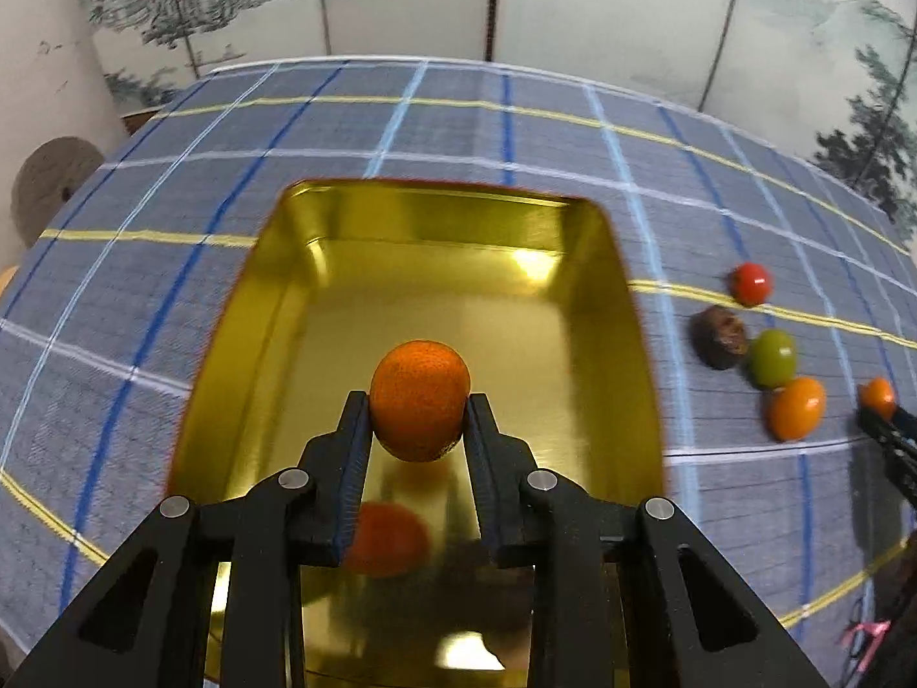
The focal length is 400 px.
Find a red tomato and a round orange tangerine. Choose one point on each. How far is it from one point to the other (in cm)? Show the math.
Red tomato: at (753, 284), depth ≈ 19.6 cm
Round orange tangerine: at (422, 383), depth ≈ 10.8 cm
Gap across the image ≈ 22.9 cm
Depth gap = 19.6 − 10.8 = 8.8 cm
Total distance = √(gap across the image² + depth gap²) = √(22.9² + 8.8²) = 24.5 cm
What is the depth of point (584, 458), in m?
0.162
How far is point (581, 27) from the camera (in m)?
0.604
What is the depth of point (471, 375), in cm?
19.0
